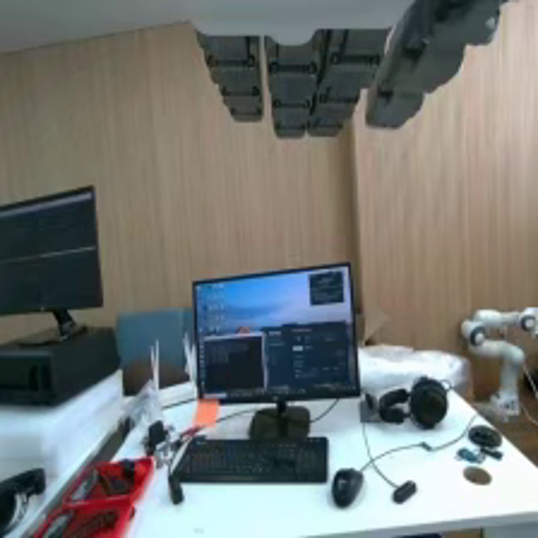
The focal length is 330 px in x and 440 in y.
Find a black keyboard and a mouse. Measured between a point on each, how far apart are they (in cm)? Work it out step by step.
Black keyboard: at (205, 459), depth ≈ 97.2 cm
Mouse: at (347, 483), depth ≈ 78.6 cm
Gap in the image plane ≈ 38.0 cm
Depth gap = 97.2 - 78.6 = 18.6 cm
Distance = √(gap in the image plane² + depth gap²) = √(38.0² + 18.6²) = 42.3 cm
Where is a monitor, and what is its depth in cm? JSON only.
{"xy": [49, 248], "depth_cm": 119.3}
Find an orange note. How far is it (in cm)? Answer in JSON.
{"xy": [207, 409], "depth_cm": 110.2}
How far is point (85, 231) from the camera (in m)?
1.149
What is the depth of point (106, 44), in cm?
279.1
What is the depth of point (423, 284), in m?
2.582
